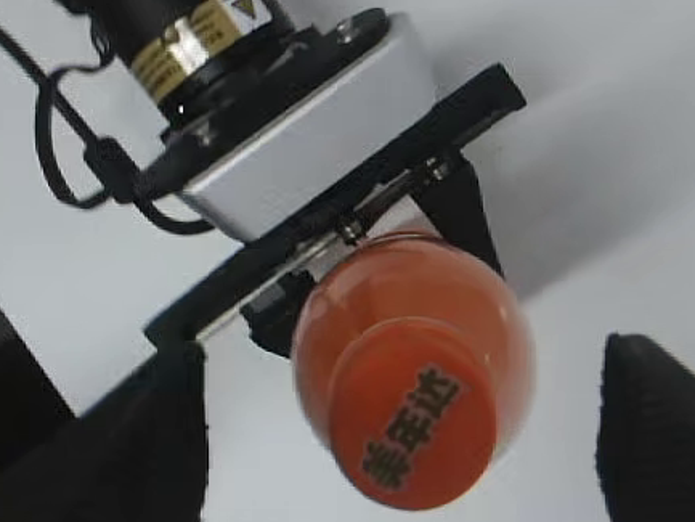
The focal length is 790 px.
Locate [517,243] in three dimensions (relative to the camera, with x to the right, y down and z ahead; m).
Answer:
(0.081, -0.008, 0.370)

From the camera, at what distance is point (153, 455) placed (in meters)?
0.098

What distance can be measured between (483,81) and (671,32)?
0.431 feet

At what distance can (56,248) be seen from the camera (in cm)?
38.8

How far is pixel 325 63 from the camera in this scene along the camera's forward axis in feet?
0.675

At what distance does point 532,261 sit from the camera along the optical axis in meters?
0.370

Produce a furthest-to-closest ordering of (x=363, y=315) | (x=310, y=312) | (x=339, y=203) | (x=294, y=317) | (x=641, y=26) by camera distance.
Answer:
(x=641, y=26) > (x=294, y=317) > (x=339, y=203) > (x=310, y=312) > (x=363, y=315)

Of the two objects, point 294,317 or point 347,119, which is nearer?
point 347,119

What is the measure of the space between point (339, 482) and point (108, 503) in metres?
0.308

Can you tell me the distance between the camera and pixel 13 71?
385 mm

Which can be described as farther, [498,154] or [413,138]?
[498,154]

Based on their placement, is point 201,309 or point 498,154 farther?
point 498,154

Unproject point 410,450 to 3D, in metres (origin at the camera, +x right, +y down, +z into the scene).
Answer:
(0.011, 0.033, 0.139)

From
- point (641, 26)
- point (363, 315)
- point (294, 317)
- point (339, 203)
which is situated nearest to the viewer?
point (363, 315)

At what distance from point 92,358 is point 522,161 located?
0.738 feet

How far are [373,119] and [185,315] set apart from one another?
4.93 inches

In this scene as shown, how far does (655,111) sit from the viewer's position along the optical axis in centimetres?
36.1

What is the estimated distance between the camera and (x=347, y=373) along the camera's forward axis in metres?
0.143

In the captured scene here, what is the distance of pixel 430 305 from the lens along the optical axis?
17.2 centimetres

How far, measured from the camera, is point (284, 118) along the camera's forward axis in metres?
0.205

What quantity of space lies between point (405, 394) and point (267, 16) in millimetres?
174

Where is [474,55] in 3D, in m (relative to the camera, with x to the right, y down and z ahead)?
(0.060, -0.098, 0.368)

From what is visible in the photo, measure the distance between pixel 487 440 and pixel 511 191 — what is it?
0.806ft
